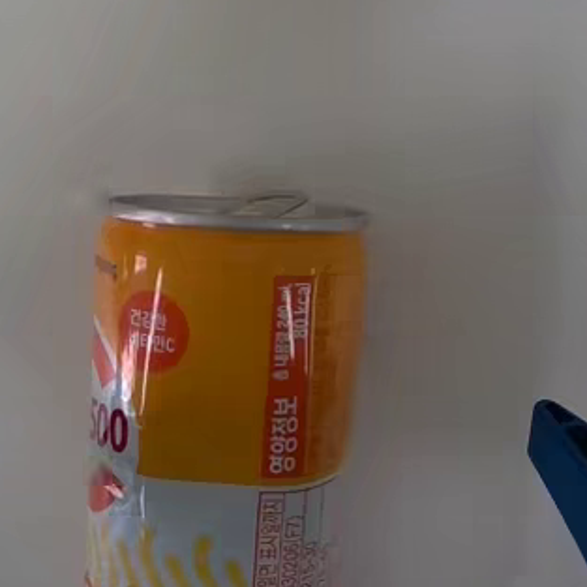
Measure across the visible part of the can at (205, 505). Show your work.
Real size ~ 4.3 cm
Edge pixels: (88, 501), (323, 509)
Size in the image = sqrt((323 - 88)**2 + (509 - 501)**2) = 235 px
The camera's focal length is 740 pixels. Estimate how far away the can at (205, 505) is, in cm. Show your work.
Distance = focal length * real size / size in the image = 740 * 4.3 / 235 = 13.5 cm
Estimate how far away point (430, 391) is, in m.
0.168
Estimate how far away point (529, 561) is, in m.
0.168
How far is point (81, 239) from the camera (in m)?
0.176
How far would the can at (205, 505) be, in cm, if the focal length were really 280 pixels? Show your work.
Distance = focal length * real size / size in the image = 280 * 4.3 / 235 = 5.1 cm
